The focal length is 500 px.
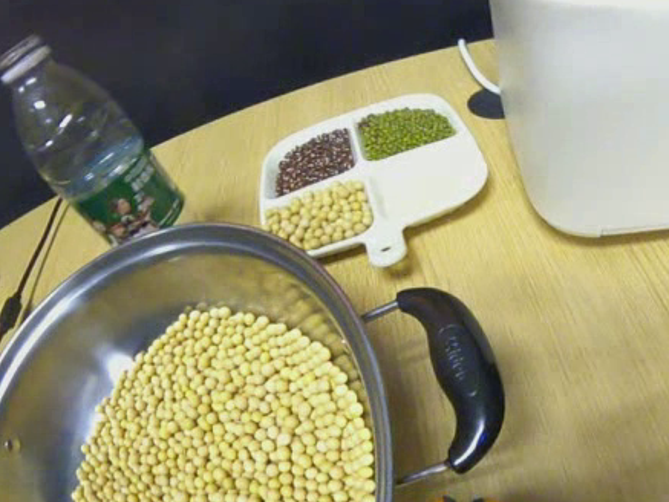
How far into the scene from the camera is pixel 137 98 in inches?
23.22

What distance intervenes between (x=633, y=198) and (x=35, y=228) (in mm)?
650

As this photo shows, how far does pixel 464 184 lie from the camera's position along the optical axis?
0.983 ft

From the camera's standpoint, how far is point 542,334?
0.728ft

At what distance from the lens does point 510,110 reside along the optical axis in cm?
30.4

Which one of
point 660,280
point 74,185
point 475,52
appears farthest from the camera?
point 475,52

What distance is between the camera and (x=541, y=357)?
21.3 centimetres

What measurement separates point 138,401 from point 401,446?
0.542ft

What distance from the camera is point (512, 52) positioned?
0.244m

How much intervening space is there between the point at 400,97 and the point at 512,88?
0.609 ft

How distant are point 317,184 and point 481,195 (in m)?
0.114

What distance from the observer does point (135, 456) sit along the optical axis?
245 mm

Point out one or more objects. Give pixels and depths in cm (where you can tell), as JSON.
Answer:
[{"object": "water bottle", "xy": [83, 141]}, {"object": "steel pot", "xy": [45, 386], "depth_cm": 27.1}, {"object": "white toaster", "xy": [626, 80], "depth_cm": 17.0}]

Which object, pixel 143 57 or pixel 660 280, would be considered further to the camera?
pixel 143 57

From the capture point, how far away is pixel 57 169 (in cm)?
25.5

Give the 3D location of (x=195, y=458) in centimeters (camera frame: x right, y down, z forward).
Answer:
(-7.9, 11.9, 23.1)

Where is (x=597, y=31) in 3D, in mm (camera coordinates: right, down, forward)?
(97, -104, 158)

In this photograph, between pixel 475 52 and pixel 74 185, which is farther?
pixel 475 52
